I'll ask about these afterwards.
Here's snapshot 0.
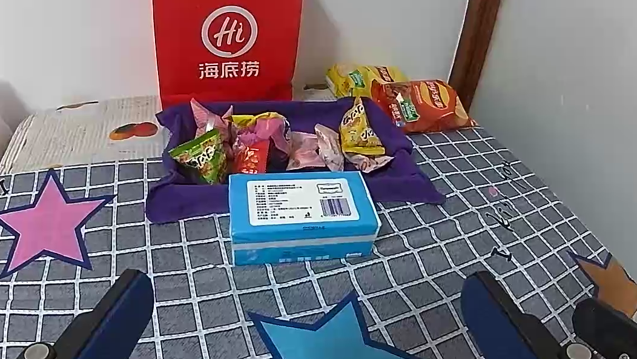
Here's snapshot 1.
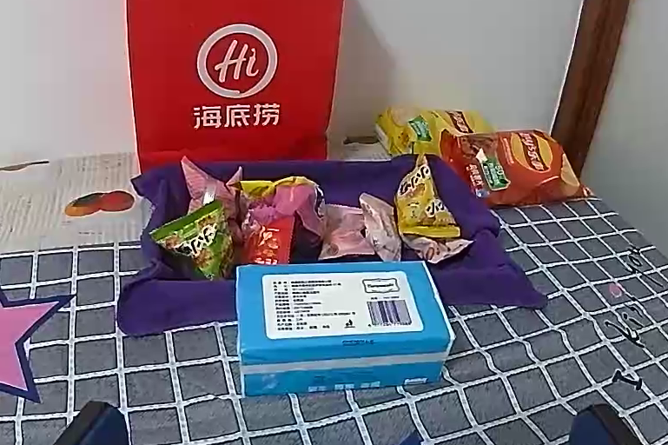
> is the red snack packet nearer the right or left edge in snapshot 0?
right
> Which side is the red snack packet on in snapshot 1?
right
